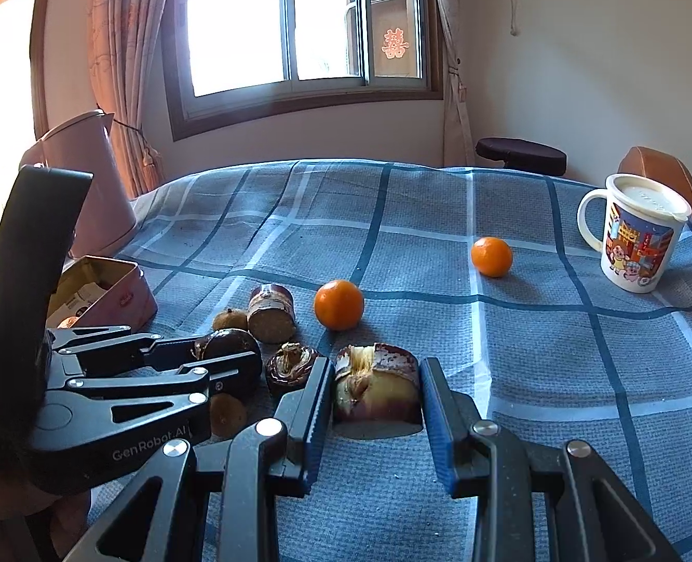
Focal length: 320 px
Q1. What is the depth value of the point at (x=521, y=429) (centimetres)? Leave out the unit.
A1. 13.8

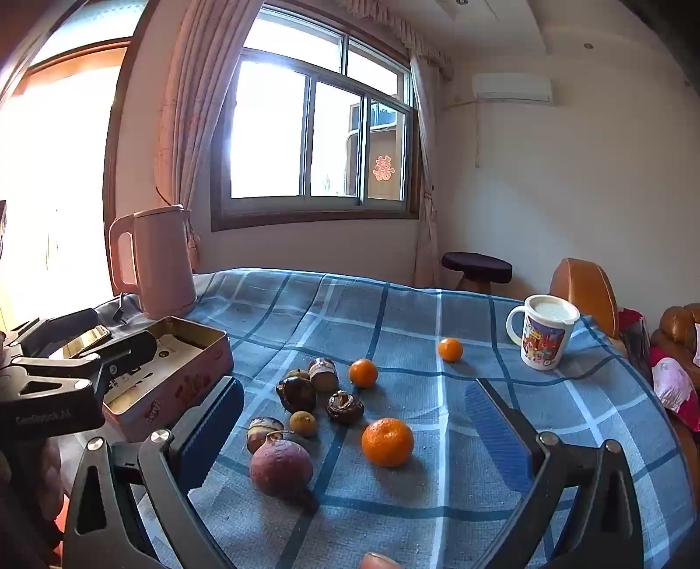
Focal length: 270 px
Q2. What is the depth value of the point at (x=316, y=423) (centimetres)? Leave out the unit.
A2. 24.3

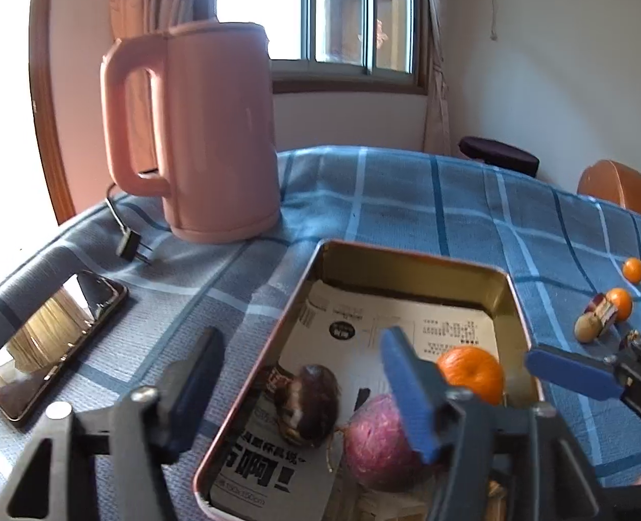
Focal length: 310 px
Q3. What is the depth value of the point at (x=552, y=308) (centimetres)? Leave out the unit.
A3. 23.4

